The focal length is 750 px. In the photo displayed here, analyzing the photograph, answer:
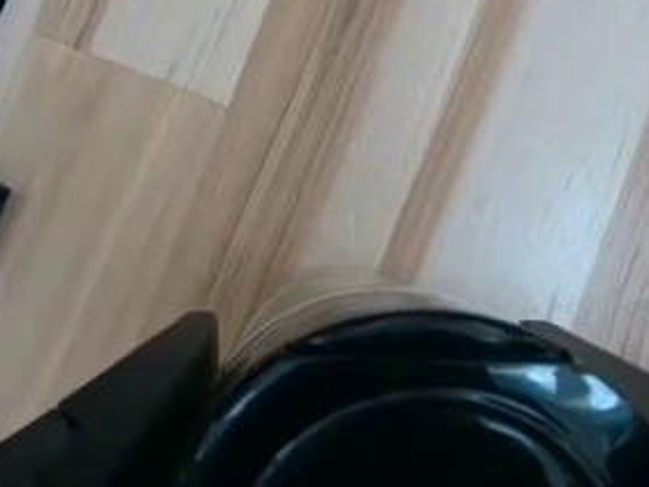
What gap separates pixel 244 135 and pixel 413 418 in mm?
109

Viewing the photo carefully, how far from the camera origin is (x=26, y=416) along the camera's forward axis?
161 millimetres

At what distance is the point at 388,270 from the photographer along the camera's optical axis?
0.165 meters

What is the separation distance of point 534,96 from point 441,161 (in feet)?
0.083

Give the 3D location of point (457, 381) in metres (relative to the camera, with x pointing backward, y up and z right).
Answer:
(-0.065, -0.012, 0.011)

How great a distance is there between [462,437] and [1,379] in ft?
0.414

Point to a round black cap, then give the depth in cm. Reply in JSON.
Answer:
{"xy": [427, 474], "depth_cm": 6.4}

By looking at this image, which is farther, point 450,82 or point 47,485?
point 450,82

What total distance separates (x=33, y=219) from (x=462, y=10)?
105 millimetres

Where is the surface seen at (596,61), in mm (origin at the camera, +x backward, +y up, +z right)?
(-167, 40, 60)

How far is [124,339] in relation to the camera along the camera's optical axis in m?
0.162

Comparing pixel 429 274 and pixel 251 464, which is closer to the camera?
pixel 251 464

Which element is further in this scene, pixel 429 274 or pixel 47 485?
pixel 429 274

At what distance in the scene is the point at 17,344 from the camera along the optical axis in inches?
6.33

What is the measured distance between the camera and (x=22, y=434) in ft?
0.225

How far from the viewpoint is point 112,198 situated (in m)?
0.162

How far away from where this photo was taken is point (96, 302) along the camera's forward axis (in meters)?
0.162

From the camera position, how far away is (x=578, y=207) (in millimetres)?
167
